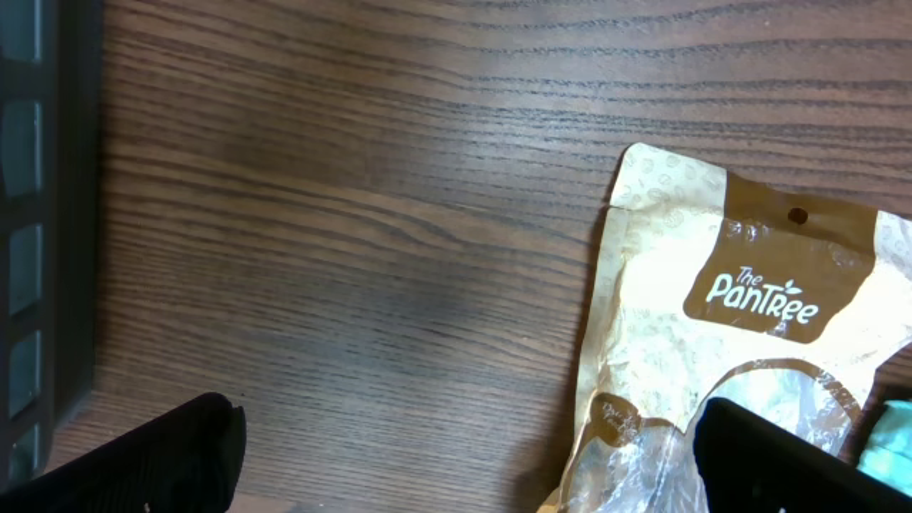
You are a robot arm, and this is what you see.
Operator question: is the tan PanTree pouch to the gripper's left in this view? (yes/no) no
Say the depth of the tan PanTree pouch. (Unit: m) 0.196m
